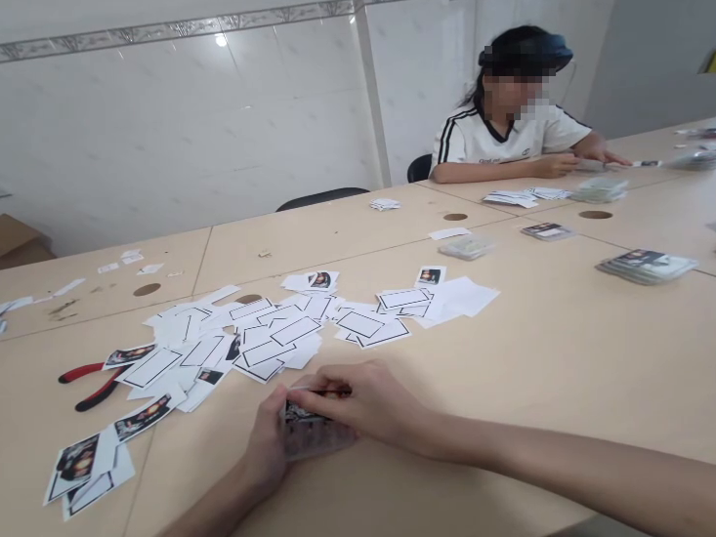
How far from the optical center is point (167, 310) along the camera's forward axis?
0.532m

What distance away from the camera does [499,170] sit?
93.5 cm

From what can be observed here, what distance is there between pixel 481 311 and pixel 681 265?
28.1 centimetres

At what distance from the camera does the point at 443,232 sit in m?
0.668

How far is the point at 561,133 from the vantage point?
42.94 inches

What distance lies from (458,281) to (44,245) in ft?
7.817

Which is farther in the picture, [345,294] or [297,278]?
[297,278]

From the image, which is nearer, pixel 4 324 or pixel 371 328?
pixel 371 328

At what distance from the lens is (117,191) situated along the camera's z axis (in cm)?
183.2

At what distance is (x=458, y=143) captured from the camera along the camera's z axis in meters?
1.035

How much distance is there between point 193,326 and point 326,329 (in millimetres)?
215

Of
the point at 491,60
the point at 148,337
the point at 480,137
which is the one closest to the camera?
the point at 148,337

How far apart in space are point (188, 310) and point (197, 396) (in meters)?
0.223

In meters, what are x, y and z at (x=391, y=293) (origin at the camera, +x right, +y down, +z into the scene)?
(0.050, 0.051, 0.472)

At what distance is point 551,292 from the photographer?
437 millimetres

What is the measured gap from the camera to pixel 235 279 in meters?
0.608

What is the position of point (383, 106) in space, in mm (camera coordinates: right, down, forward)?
(144, -1229, 1764)

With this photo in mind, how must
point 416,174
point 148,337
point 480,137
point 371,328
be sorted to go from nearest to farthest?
1. point 371,328
2. point 148,337
3. point 480,137
4. point 416,174

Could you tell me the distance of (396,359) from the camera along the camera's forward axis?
1.175 ft

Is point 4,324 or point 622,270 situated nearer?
point 622,270

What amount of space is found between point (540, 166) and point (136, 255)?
46.49 inches

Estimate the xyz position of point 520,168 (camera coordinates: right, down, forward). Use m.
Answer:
(0.471, -0.387, 0.918)

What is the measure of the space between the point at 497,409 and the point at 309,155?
81.61 inches
